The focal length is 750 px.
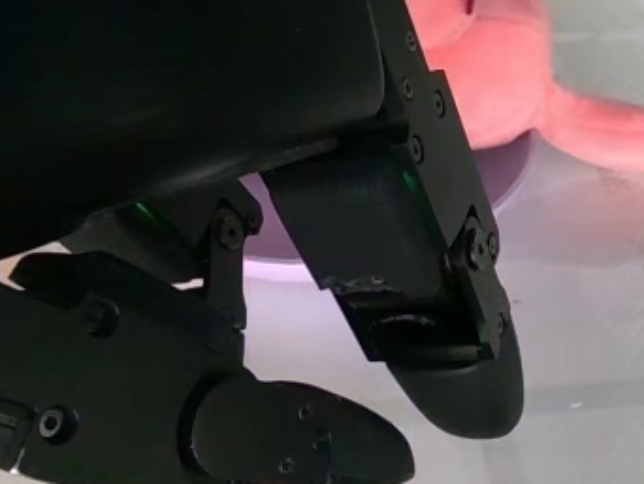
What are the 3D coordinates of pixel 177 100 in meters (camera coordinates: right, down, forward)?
(-0.013, -0.013, 0.074)

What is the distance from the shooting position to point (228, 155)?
81 mm

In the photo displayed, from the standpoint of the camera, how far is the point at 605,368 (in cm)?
26.3

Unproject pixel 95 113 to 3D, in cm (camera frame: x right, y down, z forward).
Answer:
(-2.0, -1.1, 6.9)

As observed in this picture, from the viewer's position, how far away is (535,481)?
22.9 centimetres

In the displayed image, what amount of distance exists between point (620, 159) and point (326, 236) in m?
0.241

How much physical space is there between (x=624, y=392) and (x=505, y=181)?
3.89 inches

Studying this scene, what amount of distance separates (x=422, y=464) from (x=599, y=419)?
6.5 cm

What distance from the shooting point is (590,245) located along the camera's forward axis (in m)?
0.315

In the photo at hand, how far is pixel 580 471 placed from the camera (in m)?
0.231

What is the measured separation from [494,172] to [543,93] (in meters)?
0.037

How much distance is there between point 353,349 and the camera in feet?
0.891

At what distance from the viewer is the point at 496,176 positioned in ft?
1.015

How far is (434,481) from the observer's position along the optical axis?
23.0cm

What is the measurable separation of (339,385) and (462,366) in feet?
0.409

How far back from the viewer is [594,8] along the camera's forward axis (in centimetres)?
49.2

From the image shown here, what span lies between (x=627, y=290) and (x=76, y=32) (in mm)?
271

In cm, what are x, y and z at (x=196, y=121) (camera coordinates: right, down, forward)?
(-1.2, -1.2, 7.6)
